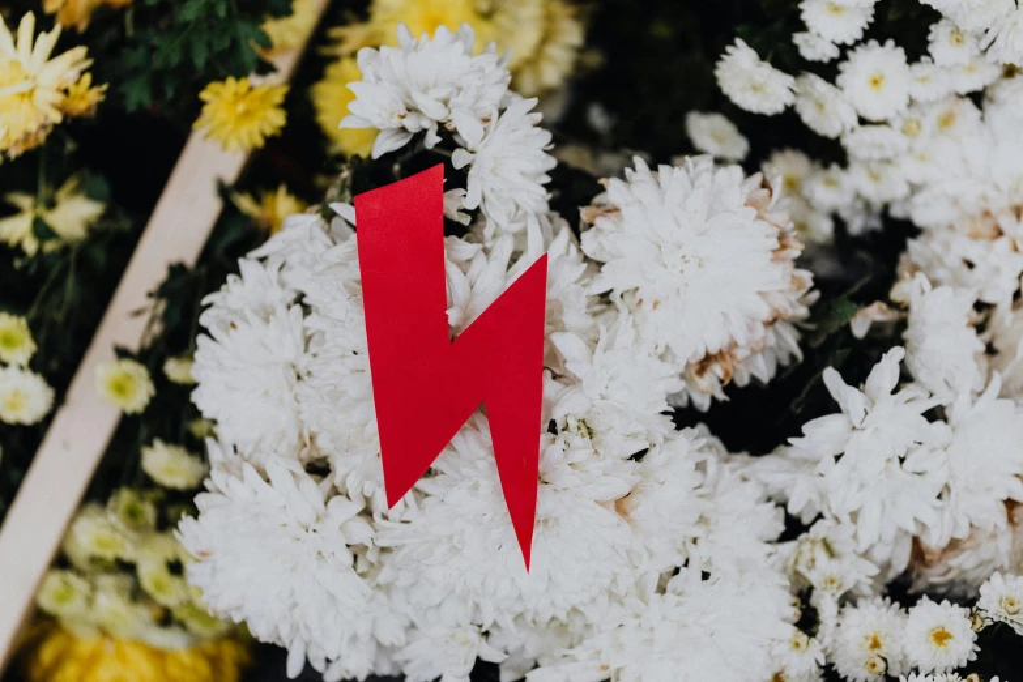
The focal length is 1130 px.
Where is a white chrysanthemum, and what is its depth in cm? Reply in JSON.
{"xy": [700, 269], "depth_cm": 44.4}
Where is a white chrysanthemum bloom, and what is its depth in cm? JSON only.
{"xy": [689, 619], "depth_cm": 45.8}
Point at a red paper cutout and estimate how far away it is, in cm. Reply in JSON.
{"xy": [446, 366], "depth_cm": 41.0}
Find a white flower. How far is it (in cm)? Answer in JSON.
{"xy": [426, 88], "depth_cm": 44.1}
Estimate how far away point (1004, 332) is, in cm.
50.6
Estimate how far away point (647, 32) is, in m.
0.605
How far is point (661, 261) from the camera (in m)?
0.446
